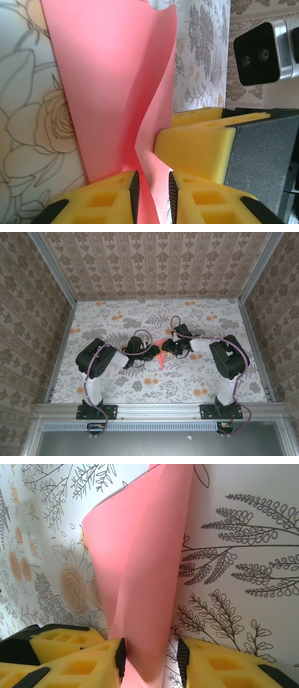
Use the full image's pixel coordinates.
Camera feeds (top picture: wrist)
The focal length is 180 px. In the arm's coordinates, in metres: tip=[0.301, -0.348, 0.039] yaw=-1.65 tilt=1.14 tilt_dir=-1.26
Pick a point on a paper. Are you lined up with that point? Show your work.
Paper: at (107, 80)
Spot straight below the gripper: (128, 173)
Error right in the picture ≈ -0.010 m
Error up in the picture ≈ 0.050 m
Picture right, in the arm's axes = (cos(yaw), sin(yaw)) = (cos(-1.65), sin(-1.65)) = (-0.079, -0.997)
Picture up, in the arm's axes = (-sin(yaw), cos(yaw)) = (0.997, -0.079)
Move = error right · picture right + error up · picture up = -0.010 · (-0.079, -0.997) + 0.050 · (0.997, -0.079) = (0.051, 0.006) m
New position = tip + move = (0.301, -0.348) + (0.051, 0.006) = (0.352, -0.342) m
Length of the move = √(0.051² + 0.006²) = 0.051 m
Lined up (within 0.02 m)? 0.051 ≥ 0.02, so no
